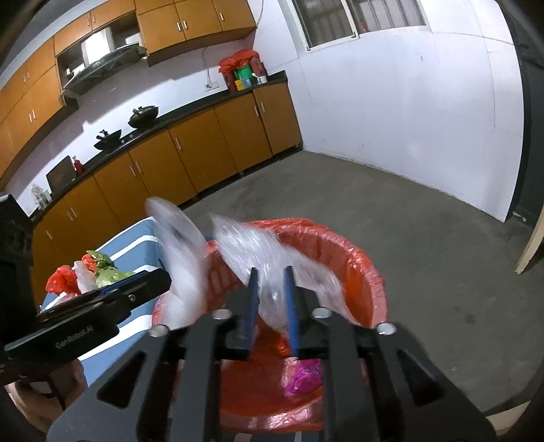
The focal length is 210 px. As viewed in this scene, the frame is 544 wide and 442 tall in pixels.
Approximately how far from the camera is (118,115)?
150.3 centimetres

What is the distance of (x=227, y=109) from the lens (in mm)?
1573

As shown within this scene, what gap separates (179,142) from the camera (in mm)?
1499

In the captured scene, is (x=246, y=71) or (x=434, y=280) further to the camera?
(x=246, y=71)

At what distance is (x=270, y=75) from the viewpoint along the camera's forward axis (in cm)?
178.9

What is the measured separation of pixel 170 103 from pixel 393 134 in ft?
6.74

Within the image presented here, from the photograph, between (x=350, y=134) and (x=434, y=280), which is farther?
(x=350, y=134)

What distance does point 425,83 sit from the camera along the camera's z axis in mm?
688

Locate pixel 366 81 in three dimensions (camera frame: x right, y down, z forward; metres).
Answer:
(0.612, -0.904, 1.023)

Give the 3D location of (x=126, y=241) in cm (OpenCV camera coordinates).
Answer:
(-38.4, 5.1, 45.7)

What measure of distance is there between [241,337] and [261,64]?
2406 millimetres

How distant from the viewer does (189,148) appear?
5.135 feet

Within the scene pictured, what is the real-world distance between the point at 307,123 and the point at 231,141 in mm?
729

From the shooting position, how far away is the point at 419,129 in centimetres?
89.7

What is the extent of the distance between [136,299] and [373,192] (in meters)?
1.29

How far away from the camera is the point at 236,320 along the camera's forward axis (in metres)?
0.07

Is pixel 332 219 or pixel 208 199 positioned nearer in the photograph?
pixel 332 219
